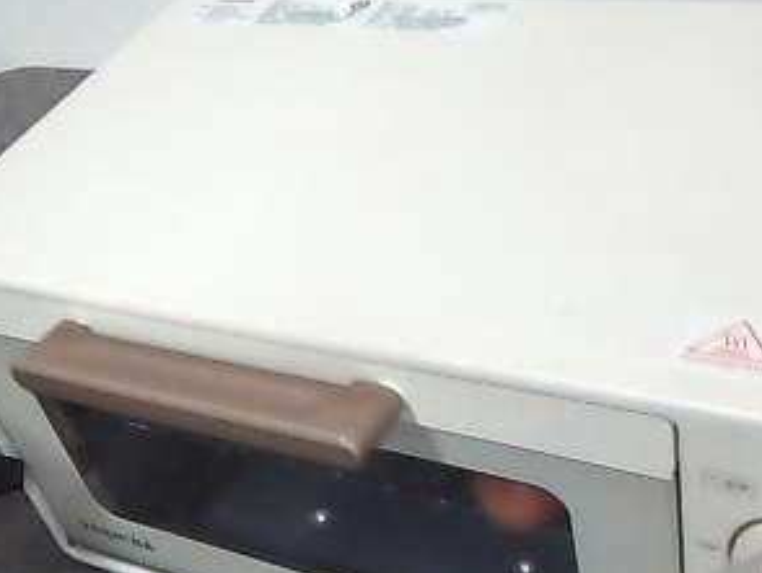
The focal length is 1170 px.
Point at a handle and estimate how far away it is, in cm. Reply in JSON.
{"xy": [320, 421], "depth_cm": 33.4}
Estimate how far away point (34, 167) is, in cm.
45.0
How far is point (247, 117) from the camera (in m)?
0.440
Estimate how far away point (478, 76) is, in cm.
42.4
